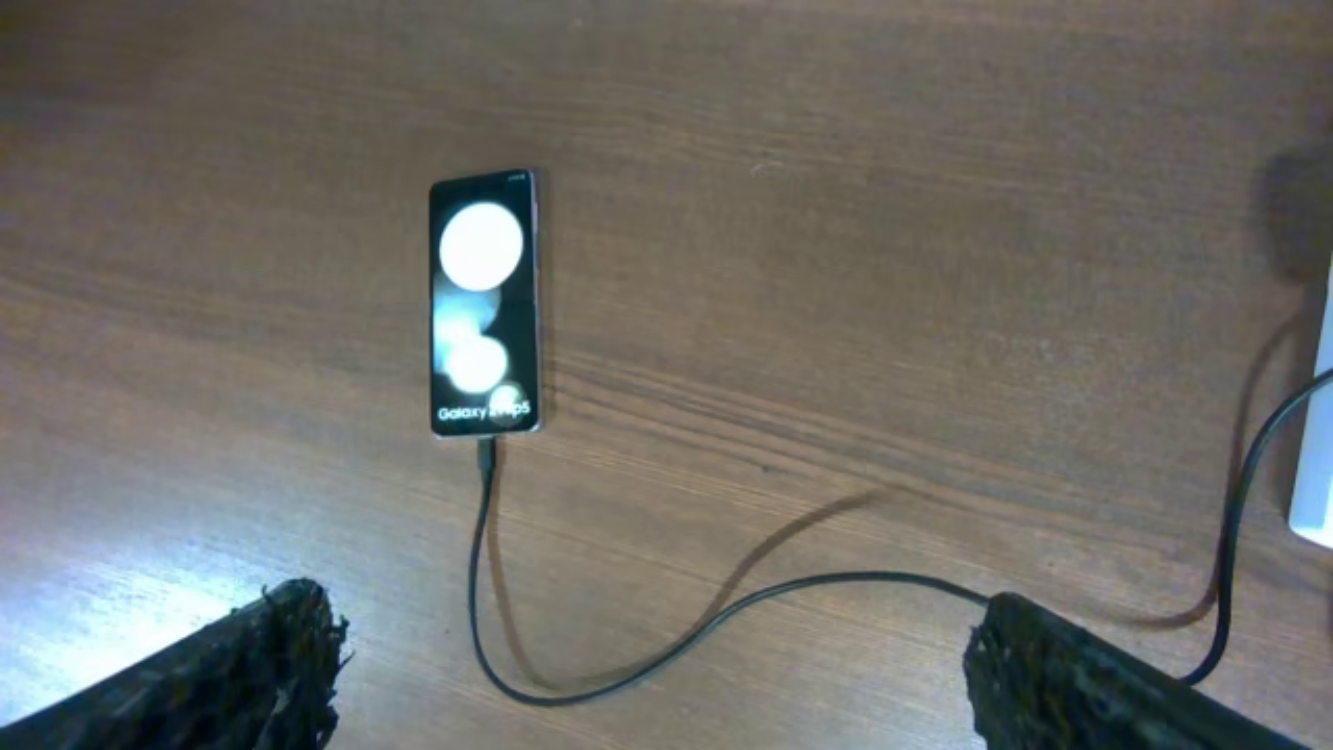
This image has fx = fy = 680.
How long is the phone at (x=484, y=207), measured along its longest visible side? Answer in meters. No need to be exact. 0.16
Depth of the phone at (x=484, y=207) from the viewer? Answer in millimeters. 425
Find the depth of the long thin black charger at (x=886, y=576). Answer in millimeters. 353
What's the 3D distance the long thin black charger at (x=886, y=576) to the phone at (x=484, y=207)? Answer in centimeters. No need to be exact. 32
